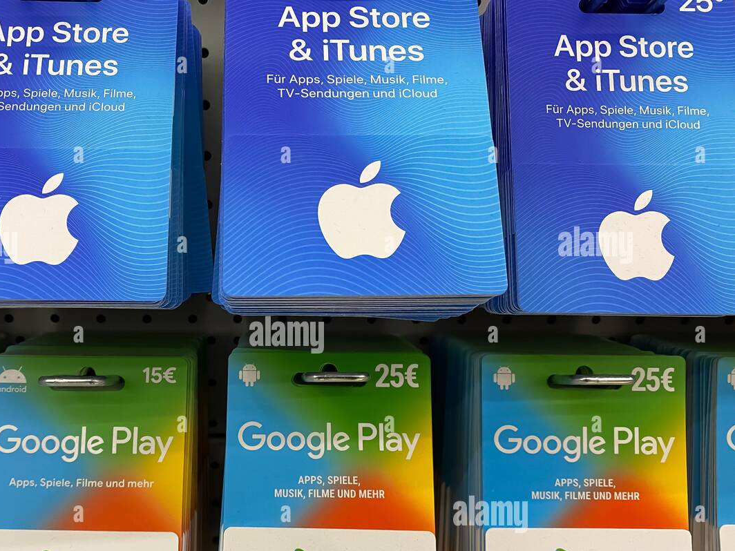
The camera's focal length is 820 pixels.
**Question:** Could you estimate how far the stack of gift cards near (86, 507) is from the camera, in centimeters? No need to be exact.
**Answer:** The estimated depth of the stack of gift cards near (86, 507) from the camera is 34 centimeters.

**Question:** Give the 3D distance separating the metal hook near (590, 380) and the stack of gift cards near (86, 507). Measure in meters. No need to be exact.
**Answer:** A straight line from the metal hook near (590, 380) to the stack of gift cards near (86, 507) would be 0.21 meters long.

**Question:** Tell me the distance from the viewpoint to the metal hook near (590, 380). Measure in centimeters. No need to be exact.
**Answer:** The metal hook near (590, 380) sits 33 centimeters from the camera.

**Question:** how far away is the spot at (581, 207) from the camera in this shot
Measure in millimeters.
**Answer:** In camera coordinates, the spot at (581, 207) has a depth of 313 millimeters.

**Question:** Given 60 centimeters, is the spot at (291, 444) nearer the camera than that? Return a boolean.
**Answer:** true

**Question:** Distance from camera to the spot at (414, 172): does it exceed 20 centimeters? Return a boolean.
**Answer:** true

